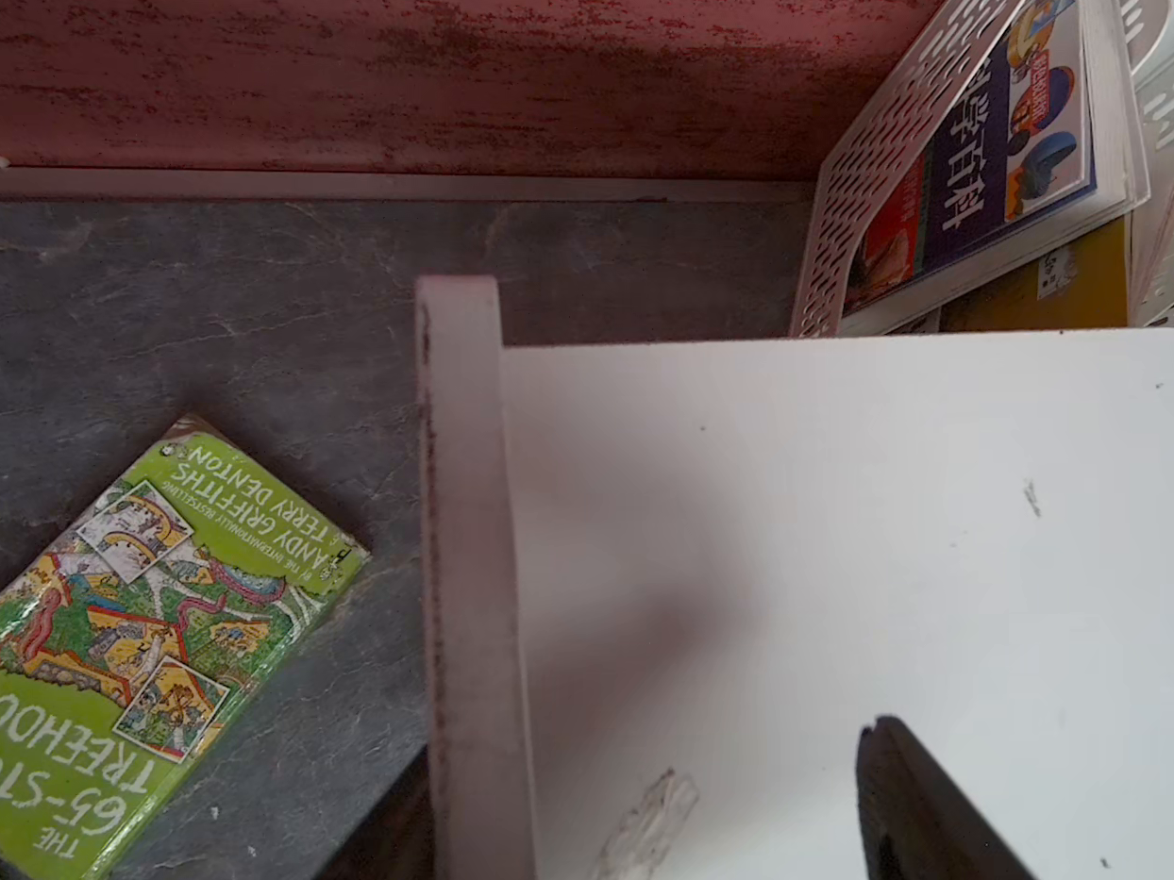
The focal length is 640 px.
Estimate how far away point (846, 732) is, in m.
0.114
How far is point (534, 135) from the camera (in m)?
0.511
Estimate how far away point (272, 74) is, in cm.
41.4
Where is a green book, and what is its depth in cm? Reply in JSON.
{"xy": [57, 719], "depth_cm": 32.4}
